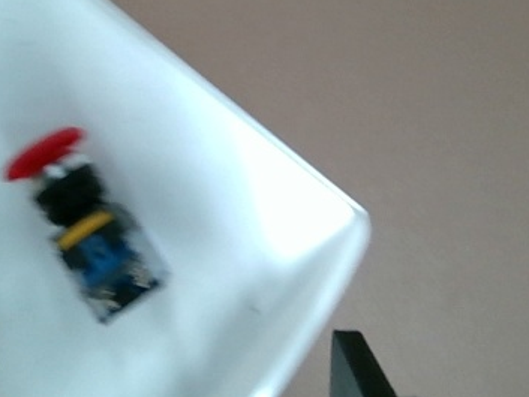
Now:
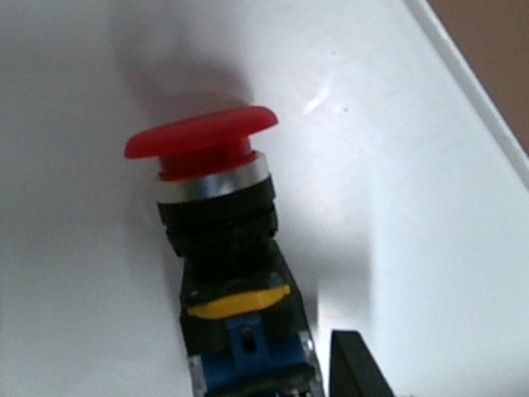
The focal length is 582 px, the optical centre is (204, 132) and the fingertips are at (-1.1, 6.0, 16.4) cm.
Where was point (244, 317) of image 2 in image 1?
[89, 239]
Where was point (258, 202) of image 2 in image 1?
[83, 175]
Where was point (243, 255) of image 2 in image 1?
[80, 207]
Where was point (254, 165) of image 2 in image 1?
[75, 157]
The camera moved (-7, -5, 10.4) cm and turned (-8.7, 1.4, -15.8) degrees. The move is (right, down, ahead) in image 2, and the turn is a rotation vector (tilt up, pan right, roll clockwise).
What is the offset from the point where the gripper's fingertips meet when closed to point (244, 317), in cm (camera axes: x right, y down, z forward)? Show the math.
Same point in image 1: (89, 239)
Lens distortion: small
Without the rotation = (89, 239) rotated by (8.7, -1.4, 15.8) degrees = (63, 114)
Shift in y = 114 - 317 = -203 px
Pixels from centre = 114 - 132 = -18 px
Depth = (focal length * move down - pixels from centre * move ahead) / shift = (582 * (-5) - (-18) * 10.4) / (-203) = (-2910 - (-187.2)) / (-203) = -2722.8 / (-203) = 13.4 cm
Right of the camera = (x - centre x) * depth / focal length = (244 - 204) * 13.4 / 582 = 0.9 cm
Down from the camera = (y - centre y) * depth / focal length = (317 - 132) * 13.4 / 582 = 4.3 cm
From the fingertips = (right, down, depth) - fingertips = (0.9, 4.3, 13.4) - (-1.1, 6.0, 16.4) = (2.0, -1.7, -3.0) cm
Would closing now pinch that exact spot? no
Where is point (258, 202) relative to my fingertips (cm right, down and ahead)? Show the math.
Same point in image 1: (83, 175)
Lens distortion: small
Without the rotation = (83, 175) rotated by (8.7, -1.4, 15.8) degrees = (73, 51)
Shift in x = 73 - 258 = -185 px
Pixels from centre = 73 - 204 = -131 px
Depth = (focal length * move right - pixels from centre * move ahead) / shift = (582 * (-7) - (-131) * 10.4) / (-185) = (-4074 - (-1362.4)) / (-185) = -2711.6 / (-185) = 14.7 cm
Right of the camera = (x - centre x) * depth / focal length = (258 - 204) * 14.7 / 582 = 1.4 cm
Down from the camera = (y - centre y) * depth / focal length = (202 - 132) * 14.7 / 582 = 1.8 cm
From the fingertips = (right, down, depth) - fingertips = (1.4, 1.8, 14.7) - (-1.1, 6.0, 16.4) = (2.5, -4.2, -1.7) cm
Would closing now pinch that exact spot? no
